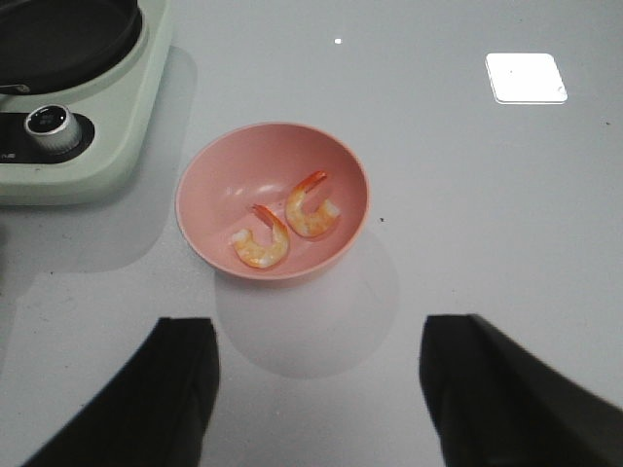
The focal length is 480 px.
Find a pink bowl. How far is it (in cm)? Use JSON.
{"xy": [254, 164], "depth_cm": 37.8}
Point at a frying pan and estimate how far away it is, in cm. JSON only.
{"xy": [56, 43], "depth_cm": 42.3}
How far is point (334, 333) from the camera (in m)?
0.339
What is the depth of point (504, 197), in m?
0.400
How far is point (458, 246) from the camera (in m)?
0.375
